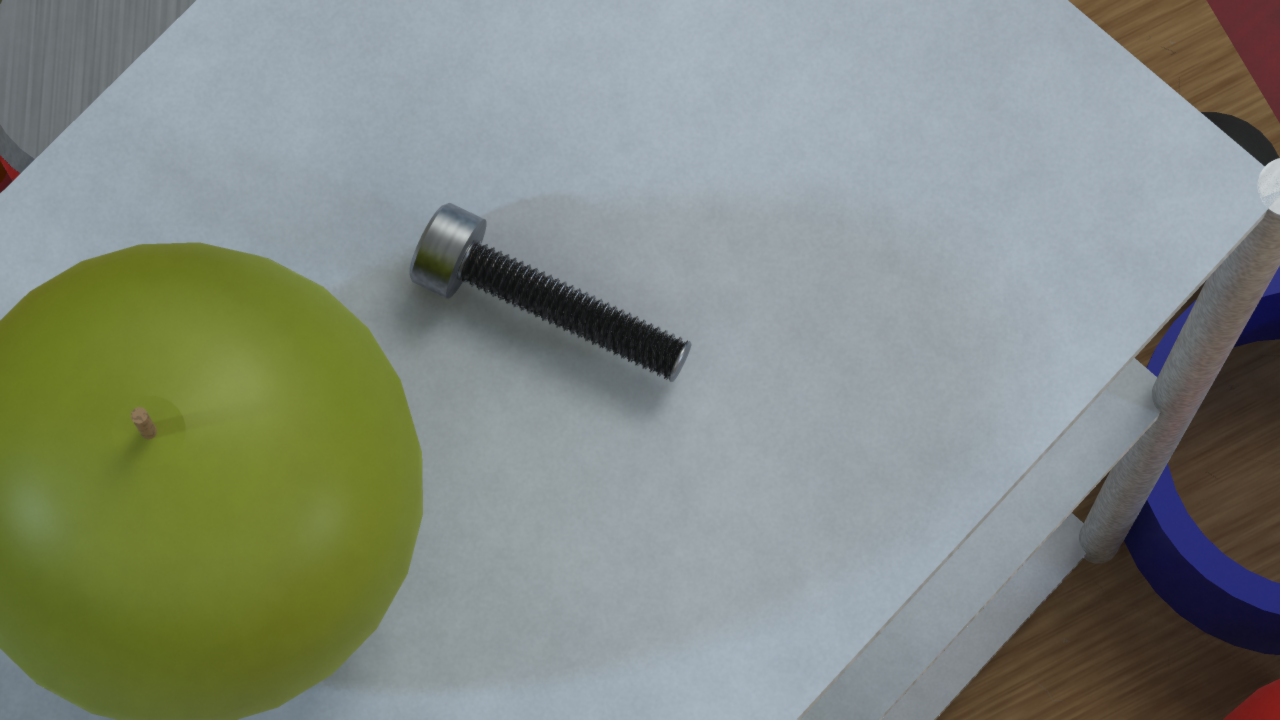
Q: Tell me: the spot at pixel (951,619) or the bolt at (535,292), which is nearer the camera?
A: The bolt at (535,292)
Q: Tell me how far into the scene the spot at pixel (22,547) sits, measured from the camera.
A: 55.2 centimeters
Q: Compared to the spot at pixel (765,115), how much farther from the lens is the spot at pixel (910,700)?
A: 27.1 centimeters
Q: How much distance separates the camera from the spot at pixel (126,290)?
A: 56.2 centimeters
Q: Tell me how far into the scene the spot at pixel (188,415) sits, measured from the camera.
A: 55.0 centimeters
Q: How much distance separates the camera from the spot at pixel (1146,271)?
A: 62.9 centimeters
